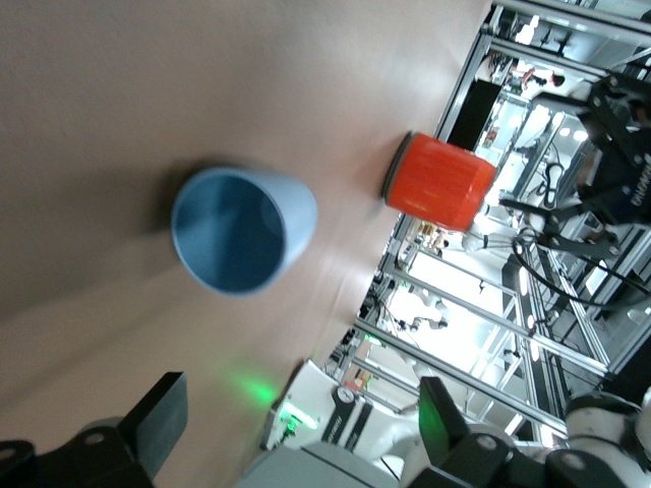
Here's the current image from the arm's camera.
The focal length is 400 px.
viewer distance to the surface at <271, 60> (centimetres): 27
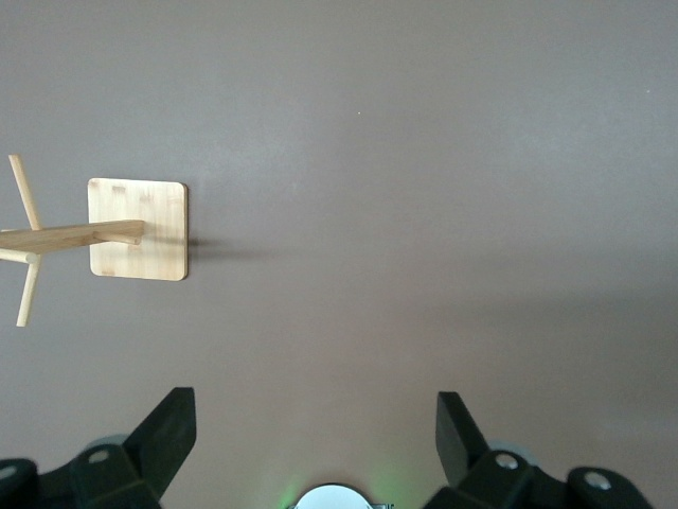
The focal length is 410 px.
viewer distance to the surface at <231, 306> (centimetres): 68
